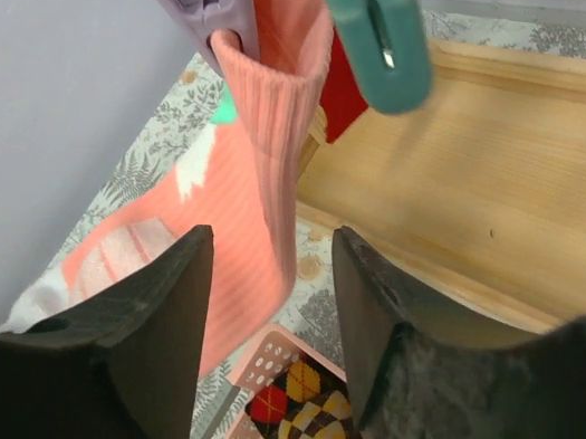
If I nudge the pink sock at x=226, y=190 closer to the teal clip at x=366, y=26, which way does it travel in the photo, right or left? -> Right.
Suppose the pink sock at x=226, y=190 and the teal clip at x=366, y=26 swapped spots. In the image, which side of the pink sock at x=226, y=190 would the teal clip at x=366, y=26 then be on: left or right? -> Left.
